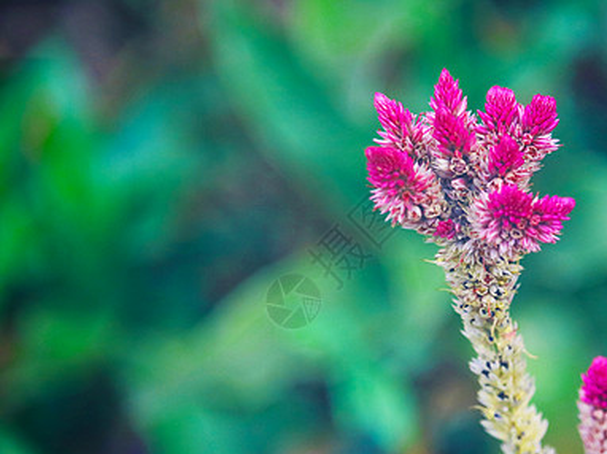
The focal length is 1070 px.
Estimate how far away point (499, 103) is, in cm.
30.6
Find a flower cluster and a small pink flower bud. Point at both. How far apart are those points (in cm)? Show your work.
Flower cluster: pixel (467, 170), depth ~ 31.0 cm
Small pink flower bud: pixel (448, 96), depth ~ 31.2 cm
Offset in the image plane ~ 2.3 cm
Depth offset = 31.2 - 31.0 = 0.2 cm
Total distance = sqrt(offset in the image plane**2 + depth offset**2) = sqrt(2.3**2 + 0.2**2) = 2.3 cm
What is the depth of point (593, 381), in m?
0.31
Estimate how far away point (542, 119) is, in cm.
30.2
